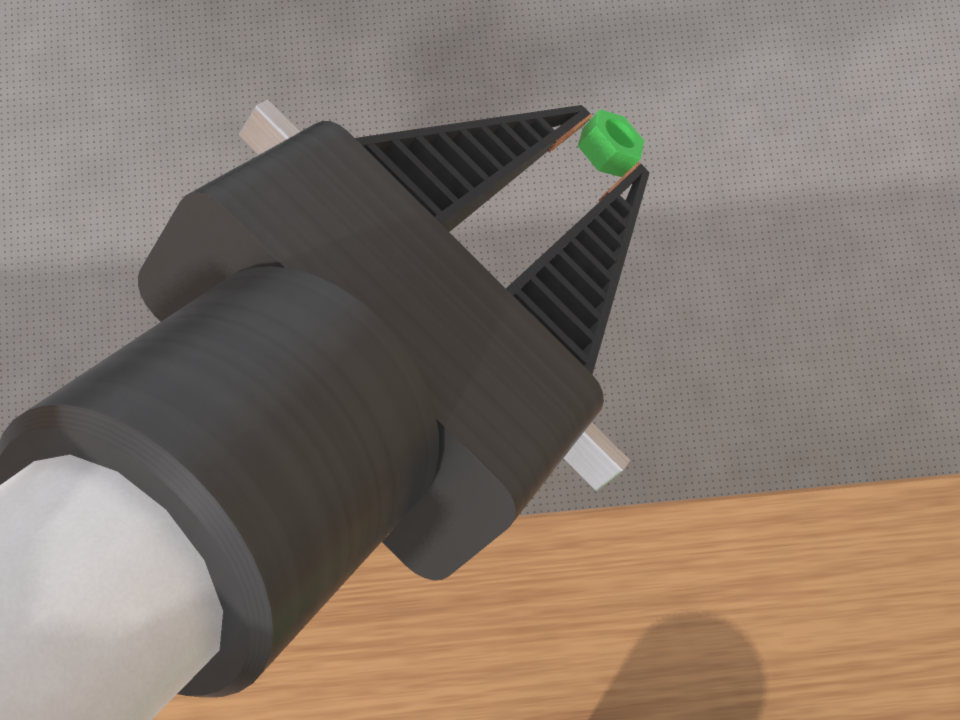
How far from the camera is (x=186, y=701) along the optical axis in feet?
1.930

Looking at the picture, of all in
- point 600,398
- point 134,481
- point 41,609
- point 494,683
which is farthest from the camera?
point 494,683

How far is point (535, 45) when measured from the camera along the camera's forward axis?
5.277 feet

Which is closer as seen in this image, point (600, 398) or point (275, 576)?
point (275, 576)

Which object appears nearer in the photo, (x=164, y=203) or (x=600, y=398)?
(x=600, y=398)

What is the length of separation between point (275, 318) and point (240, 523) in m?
0.048

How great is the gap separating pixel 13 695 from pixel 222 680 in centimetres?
5.2

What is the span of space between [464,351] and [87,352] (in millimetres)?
1364

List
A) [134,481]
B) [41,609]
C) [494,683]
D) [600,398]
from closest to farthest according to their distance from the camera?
[41,609]
[134,481]
[600,398]
[494,683]

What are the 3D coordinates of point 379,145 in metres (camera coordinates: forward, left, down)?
(0.320, 0.027, -0.058)

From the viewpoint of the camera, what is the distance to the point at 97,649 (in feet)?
0.617

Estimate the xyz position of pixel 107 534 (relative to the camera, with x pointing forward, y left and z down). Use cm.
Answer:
(19.8, 6.2, 2.9)

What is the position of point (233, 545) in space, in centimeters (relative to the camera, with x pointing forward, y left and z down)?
(20.4, 4.2, 3.2)

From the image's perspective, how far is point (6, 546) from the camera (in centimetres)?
19.0

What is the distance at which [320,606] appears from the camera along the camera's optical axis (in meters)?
0.233

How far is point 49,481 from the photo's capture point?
0.205m

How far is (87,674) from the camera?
7.32 inches

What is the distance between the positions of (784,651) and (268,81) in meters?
1.220

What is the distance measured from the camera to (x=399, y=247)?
0.925ft

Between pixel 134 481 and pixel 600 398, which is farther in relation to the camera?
pixel 600 398

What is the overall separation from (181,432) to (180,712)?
1.392ft

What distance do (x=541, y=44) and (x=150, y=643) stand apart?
4.905 feet

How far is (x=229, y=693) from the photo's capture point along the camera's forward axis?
0.228m
